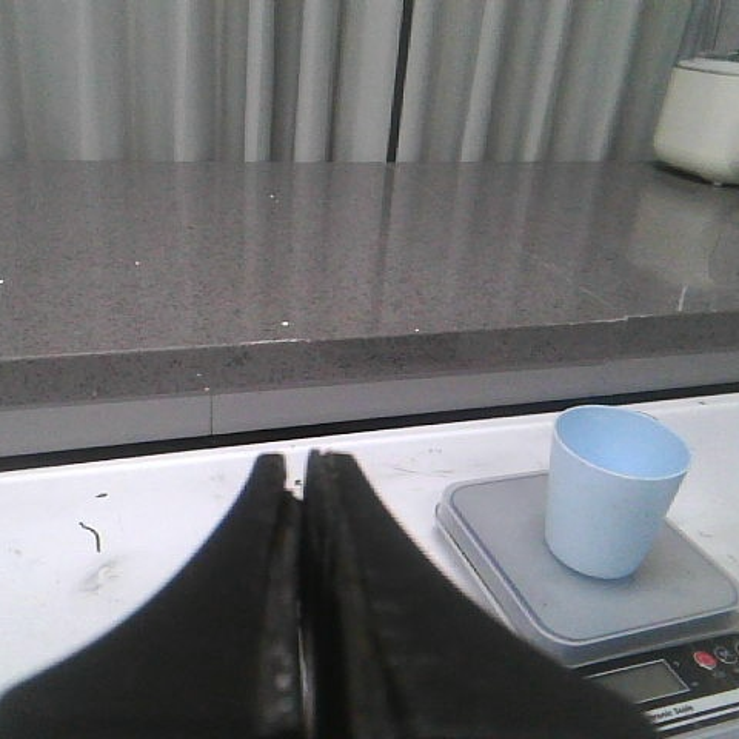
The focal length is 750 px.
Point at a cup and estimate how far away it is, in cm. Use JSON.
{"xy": [610, 493], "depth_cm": 41.9}
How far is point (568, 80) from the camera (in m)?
1.309
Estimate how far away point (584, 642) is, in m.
0.414
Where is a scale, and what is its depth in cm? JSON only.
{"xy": [665, 635], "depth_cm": 43.0}
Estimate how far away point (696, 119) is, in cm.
120.4
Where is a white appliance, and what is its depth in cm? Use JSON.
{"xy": [730, 114], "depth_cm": 114.7}
